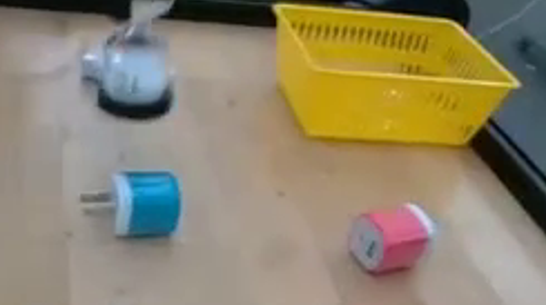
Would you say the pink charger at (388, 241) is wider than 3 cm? Yes.
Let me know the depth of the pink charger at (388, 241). 38.2 cm.
